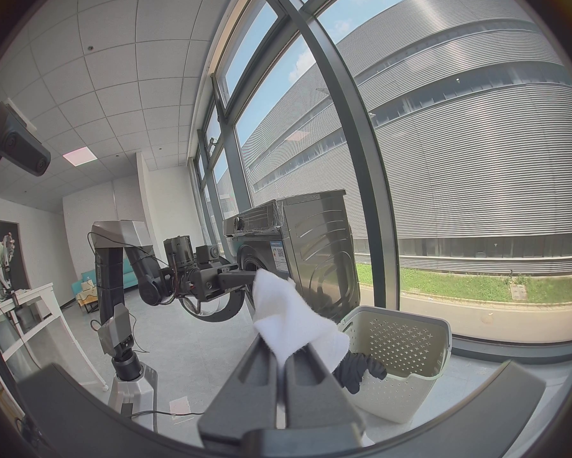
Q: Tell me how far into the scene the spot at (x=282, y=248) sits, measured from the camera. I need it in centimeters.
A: 52.0 cm
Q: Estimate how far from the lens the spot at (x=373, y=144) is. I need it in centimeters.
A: 63.7 cm
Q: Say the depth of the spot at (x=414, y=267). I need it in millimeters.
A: 636 mm
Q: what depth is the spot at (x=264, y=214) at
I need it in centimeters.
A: 52.3 cm
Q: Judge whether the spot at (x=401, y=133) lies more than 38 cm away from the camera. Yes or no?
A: yes
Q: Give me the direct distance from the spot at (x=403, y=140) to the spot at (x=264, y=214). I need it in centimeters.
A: 64.2 cm
